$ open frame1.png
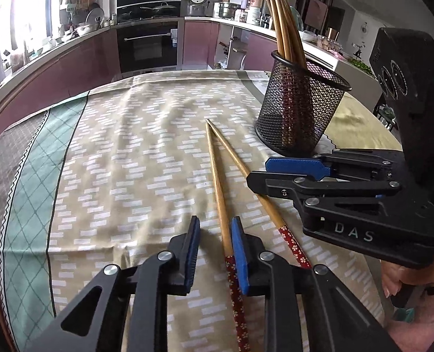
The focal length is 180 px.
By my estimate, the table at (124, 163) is 15.7 cm from the camera.
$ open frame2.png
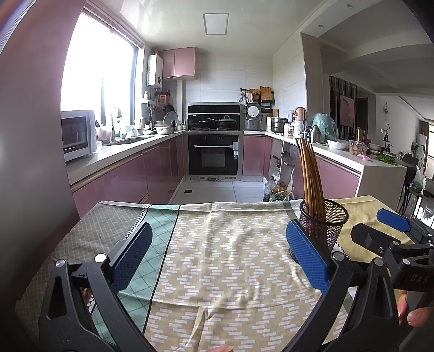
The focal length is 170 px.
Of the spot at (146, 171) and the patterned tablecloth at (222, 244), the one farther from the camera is the spot at (146, 171).
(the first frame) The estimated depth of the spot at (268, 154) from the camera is 18.6 cm.
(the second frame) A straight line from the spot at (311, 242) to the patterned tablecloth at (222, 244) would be 24.5 cm long.
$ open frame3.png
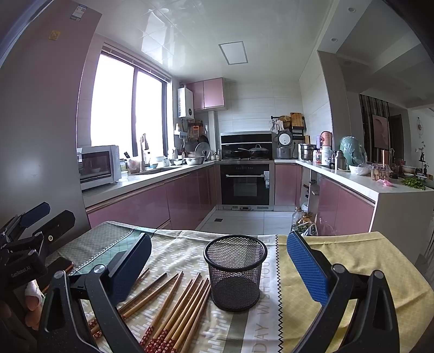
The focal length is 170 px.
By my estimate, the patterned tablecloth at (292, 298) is 21.2 cm from the camera.
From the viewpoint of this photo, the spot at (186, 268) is 31.9 cm away.
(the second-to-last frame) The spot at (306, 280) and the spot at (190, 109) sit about 290.1 cm from each other.
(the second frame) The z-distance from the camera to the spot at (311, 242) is 7.9 cm.
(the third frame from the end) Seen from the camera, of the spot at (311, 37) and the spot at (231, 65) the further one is the spot at (231, 65).
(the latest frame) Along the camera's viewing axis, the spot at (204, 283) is 27.1 cm out.
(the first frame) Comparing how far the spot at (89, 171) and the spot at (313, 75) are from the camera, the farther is the spot at (89, 171).
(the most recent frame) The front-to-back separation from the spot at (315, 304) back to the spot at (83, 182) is 55.8 cm.
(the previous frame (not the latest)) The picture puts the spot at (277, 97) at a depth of 257.2 cm.
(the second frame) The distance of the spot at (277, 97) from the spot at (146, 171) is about 248.1 cm.
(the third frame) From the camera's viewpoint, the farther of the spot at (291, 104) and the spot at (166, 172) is the spot at (291, 104).
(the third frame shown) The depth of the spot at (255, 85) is 259.3 cm.
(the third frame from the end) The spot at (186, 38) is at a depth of 173.5 cm.
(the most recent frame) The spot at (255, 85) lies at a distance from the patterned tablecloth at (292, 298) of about 321.0 cm.
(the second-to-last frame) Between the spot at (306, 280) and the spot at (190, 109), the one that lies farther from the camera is the spot at (190, 109).
